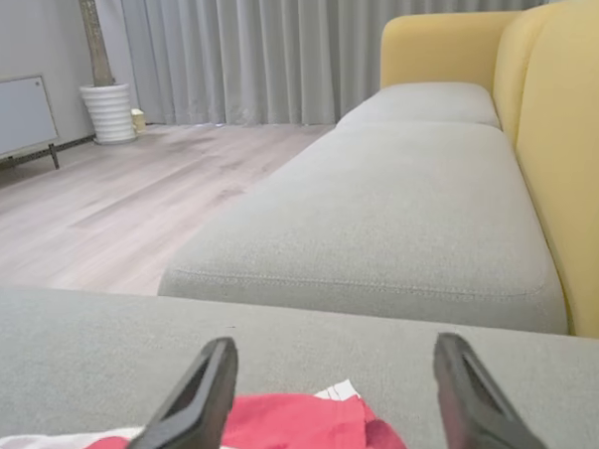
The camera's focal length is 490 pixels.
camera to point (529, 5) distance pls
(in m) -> 3.34 meters
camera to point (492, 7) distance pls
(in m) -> 3.41 meters
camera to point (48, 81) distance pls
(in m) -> 3.35 meters
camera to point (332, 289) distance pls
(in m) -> 0.62 meters
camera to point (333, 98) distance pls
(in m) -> 3.89 meters
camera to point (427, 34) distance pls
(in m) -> 2.73 meters
